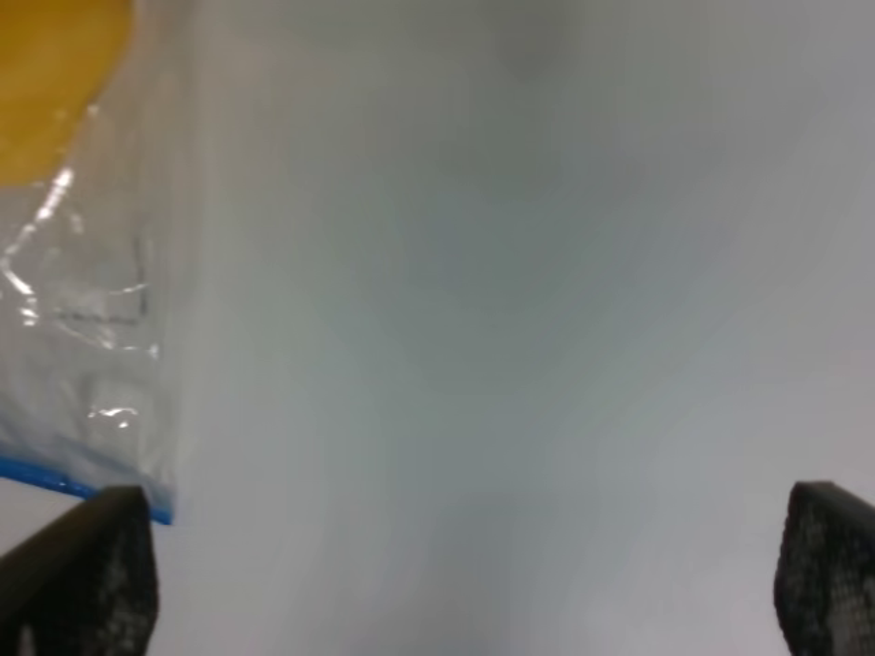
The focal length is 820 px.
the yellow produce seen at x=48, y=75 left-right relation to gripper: left
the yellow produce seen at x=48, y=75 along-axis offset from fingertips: 9.7 inches
